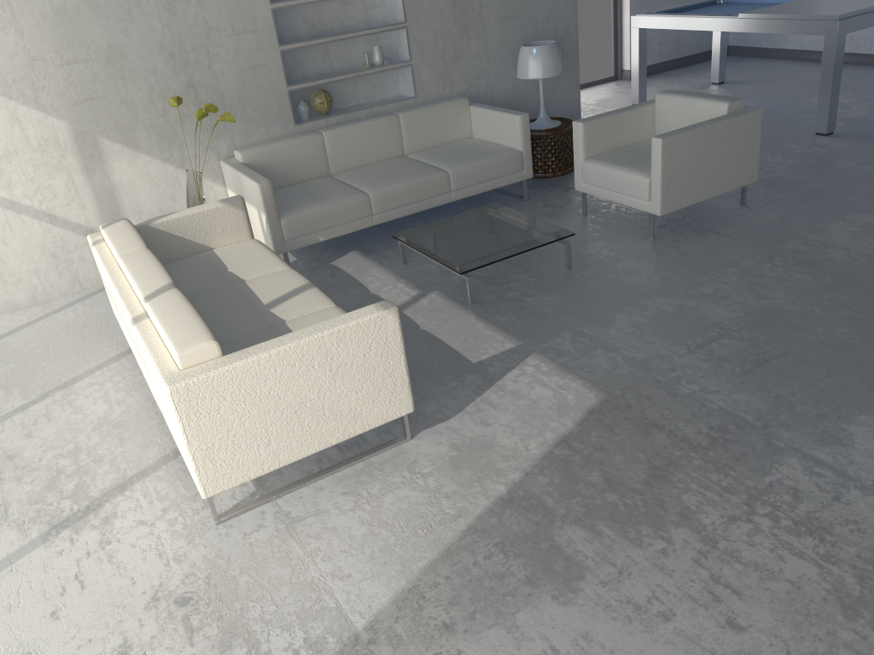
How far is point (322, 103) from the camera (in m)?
5.170
